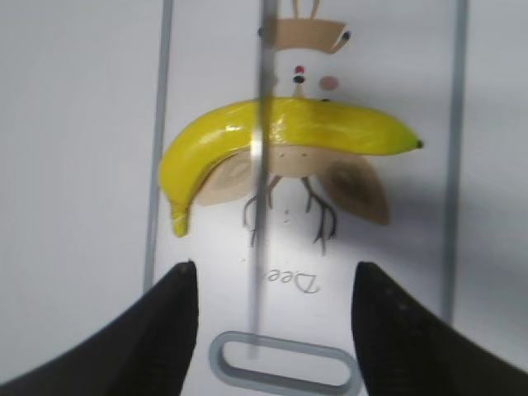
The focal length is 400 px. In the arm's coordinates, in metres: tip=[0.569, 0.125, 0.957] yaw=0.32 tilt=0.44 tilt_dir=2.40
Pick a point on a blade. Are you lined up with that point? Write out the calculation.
Blade: at (257, 140)
Where the gripper would land: (324, 237)
Offset right in the image ≈ -0.041 m
Offset up in the image ≈ 0.066 m
Image right, in the arm's axes = (cos(yaw), sin(yaw)) = (cos(0.32), sin(0.32)) = (0.949, 0.315)
Image up, in the arm's axes = (-sin(yaw), cos(yaw)) = (-0.315, 0.949)
Move = offset right * image right + offset up * image up = -0.041 * (0.949, 0.315) + 0.066 * (-0.315, 0.949) = (-0.060, 0.050) m
Target = tip + move = (0.569, 0.125) + (-0.060, 0.050) = (0.509, 0.175) m
Distance to move = sqrt((-0.060)^2 + 0.050^2) = 0.078 m
Lined up (within 0.02 m)? 0.078 >= 0.02, so no
